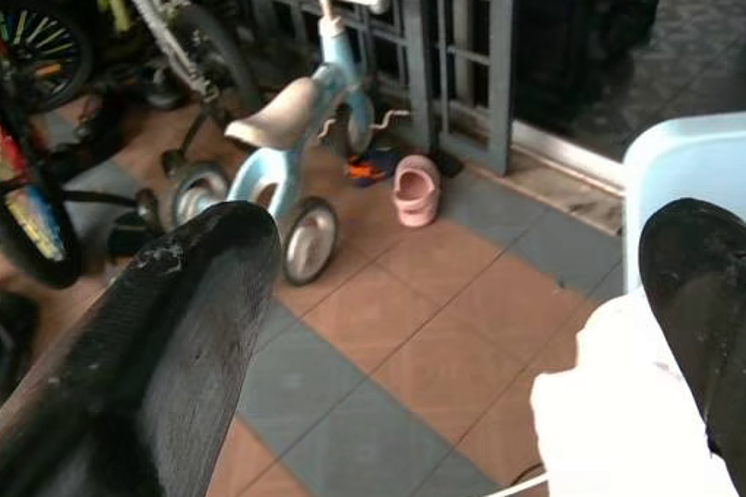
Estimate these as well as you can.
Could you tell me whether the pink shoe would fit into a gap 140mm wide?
Yes
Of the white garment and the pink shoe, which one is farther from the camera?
The pink shoe
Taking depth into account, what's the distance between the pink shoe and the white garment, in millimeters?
Roughly 937mm
